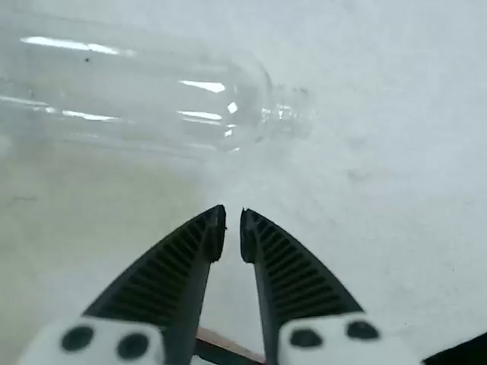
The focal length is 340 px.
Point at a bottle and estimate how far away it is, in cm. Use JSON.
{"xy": [81, 81], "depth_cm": 14.5}
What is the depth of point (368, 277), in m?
0.175
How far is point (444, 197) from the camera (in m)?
0.164
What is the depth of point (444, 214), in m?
0.166
